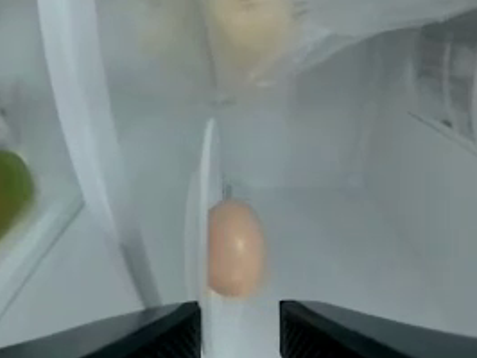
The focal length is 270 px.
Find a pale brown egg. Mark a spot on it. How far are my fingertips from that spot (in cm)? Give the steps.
Where the fingertips would meet: at (269, 292), depth ~ 11.0 cm
Pale brown egg: at (235, 249), depth ~ 13.2 cm
Ahead = object depth - fingertip depth = 13.2 - 11.0 = 2.2 cm
Right of the fingertips ~ -1.5 cm
Down from the fingertips ~ -1.3 cm
Distance = sqrt(ahead**2 + right**2 + down**2) = sqrt(2.2**2 + (-1.5)**2 + (-1.3)**2) = 3.0 cm
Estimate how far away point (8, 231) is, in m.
0.268
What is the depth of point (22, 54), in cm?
28.2
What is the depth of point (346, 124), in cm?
34.1
